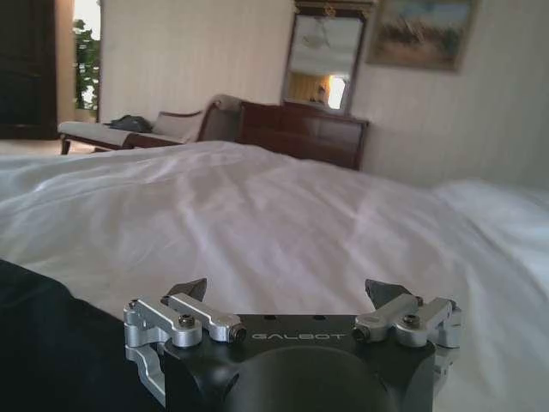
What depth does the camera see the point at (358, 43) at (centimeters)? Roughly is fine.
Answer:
304 centimeters
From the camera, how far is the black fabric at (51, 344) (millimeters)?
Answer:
215 millimeters
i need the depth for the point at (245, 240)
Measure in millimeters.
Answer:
448 millimeters
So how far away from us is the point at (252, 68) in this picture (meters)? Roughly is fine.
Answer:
3.43 meters
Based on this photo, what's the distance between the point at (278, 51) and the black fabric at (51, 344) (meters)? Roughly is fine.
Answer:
3.52 meters
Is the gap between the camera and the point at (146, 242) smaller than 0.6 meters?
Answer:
yes
